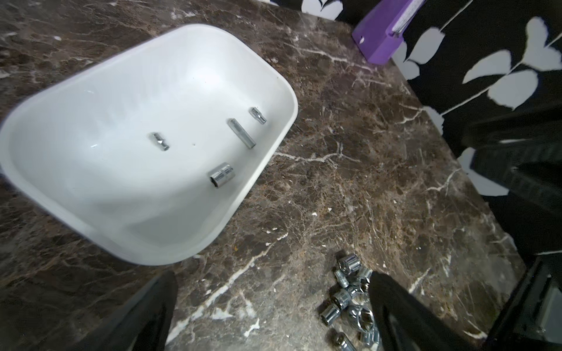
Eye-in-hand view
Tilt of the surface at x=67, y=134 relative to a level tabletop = 87°
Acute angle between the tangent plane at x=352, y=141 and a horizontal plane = 0°
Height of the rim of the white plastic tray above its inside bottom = 62 millimeters
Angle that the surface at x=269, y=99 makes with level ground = 83°
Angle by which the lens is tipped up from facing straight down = 34°
